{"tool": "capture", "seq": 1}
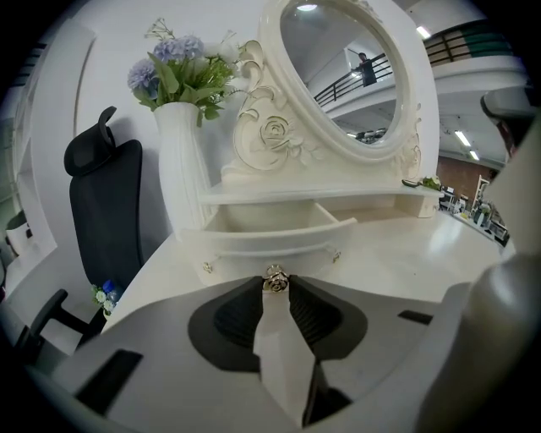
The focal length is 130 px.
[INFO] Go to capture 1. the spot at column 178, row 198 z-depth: 177 mm
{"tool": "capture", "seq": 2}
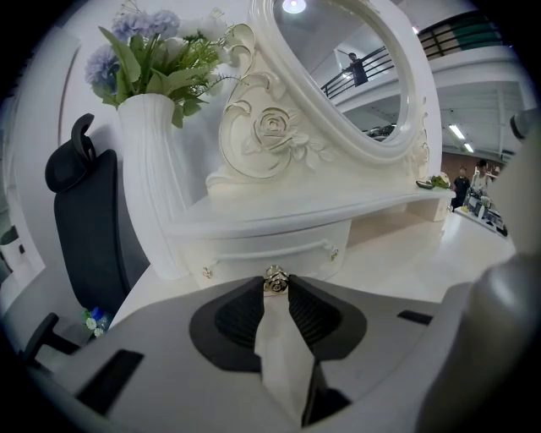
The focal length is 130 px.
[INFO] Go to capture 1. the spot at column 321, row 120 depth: 227 mm
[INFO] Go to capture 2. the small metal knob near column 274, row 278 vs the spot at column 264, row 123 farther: the spot at column 264, row 123
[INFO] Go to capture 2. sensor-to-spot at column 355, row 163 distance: 232 mm
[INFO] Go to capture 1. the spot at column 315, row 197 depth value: 167 mm
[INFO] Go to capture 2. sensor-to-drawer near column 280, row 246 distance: 117 mm
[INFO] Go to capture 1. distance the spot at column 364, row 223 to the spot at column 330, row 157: 176 mm
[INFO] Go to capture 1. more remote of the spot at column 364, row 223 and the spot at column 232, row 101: the spot at column 364, row 223
